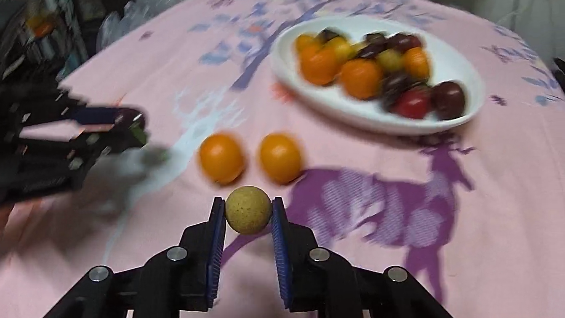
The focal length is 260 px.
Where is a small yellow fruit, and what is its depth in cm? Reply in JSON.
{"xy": [248, 203], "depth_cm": 11.5}
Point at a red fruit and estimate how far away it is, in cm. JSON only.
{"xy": [411, 105], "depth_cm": 19.7}
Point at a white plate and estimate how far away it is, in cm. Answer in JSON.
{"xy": [449, 65], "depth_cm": 25.4}
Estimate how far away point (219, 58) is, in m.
0.353
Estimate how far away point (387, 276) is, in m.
0.061
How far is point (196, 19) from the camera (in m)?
0.482
